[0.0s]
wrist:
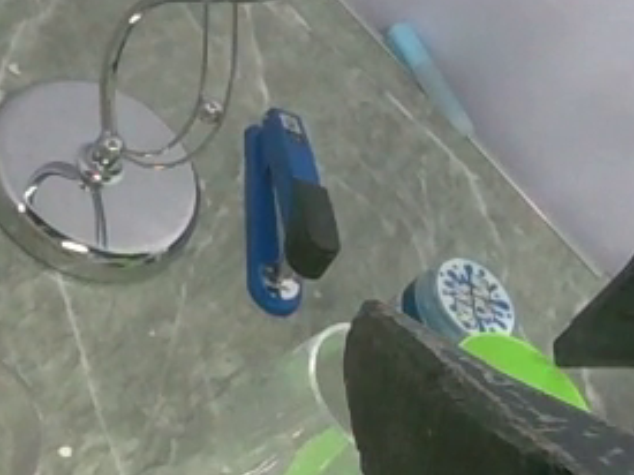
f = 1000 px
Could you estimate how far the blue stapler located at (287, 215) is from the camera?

Somewhere near 64.1 centimetres.

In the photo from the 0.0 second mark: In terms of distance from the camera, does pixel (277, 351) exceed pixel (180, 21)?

no

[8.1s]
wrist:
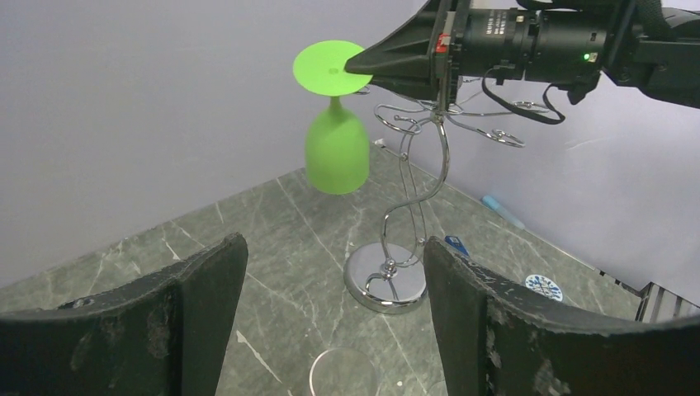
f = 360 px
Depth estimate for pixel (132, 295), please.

Around 8.2 centimetres.

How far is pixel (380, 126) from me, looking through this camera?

Estimated at 101.9 centimetres.

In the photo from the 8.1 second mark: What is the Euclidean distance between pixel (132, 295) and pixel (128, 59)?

Roughly 52.0 centimetres in a straight line.

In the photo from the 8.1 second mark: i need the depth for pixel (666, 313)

I'd say 64.7 centimetres.

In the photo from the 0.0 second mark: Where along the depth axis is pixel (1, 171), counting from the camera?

About 56.3 centimetres from the camera.

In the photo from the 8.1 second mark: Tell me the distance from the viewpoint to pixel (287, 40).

Close to 64.8 centimetres.

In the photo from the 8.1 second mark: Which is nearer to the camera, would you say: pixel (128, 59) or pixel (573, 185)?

That would be pixel (128, 59).

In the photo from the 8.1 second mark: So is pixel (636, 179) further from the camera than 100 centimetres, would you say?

no

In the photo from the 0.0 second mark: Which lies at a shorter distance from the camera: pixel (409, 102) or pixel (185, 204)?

Pretty sure it's pixel (185, 204).

